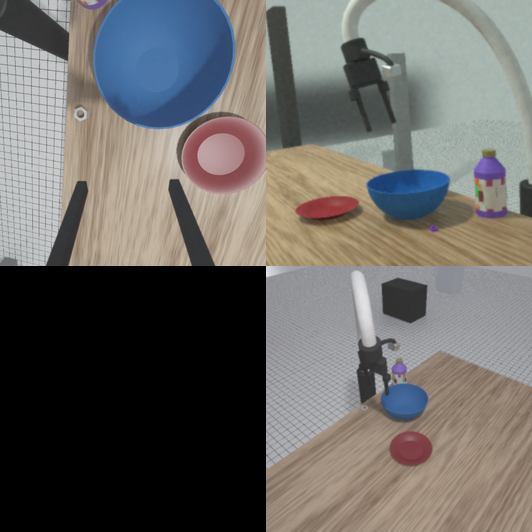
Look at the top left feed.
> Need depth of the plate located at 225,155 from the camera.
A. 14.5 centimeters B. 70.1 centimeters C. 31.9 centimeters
C
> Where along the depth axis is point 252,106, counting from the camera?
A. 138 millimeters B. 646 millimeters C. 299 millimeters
C
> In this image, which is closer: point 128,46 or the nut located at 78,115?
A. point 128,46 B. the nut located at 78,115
A
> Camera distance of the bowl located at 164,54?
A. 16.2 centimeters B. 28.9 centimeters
B
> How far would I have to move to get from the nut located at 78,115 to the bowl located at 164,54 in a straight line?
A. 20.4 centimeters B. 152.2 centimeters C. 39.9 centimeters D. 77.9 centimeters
A
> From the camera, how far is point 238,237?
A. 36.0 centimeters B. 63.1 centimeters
A
